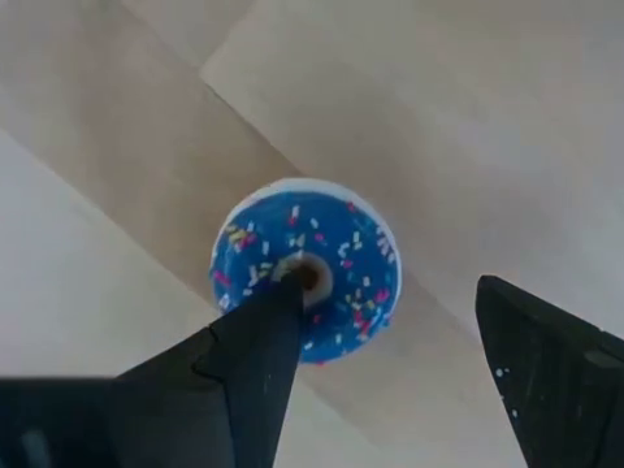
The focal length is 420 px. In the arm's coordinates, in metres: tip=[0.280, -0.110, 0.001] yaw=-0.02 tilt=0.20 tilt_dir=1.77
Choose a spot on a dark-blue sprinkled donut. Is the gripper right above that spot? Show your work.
Dark-blue sprinkled donut: pixel (306, 268)
Spot straight below the gripper: (394, 302)
Gap right in the image ≈ -0.022 m
Gap up in the image ≈ 0.010 m
Image right, in the arm's axes = (cos(yaw), sin(yaw)) = (cos(-0.02), sin(-0.02)) = (1.000, -0.020)
Image up, in the arm's axes = (-sin(yaw), cos(yaw)) = (0.020, 1.000)
Move = gap right · image right + gap up · image up = -0.022 · (1.000, -0.020) + 0.010 · (0.020, 1.000) = (-0.022, 0.010) m
New position = tip + move = (0.280, -0.110) + (-0.022, 0.010) = (0.258, -0.100) m
Distance to move = √((-0.022)² + 0.010²) = 0.024 m
Lined up (within 0.02 m)? 0.024 ≥ 0.02, so no
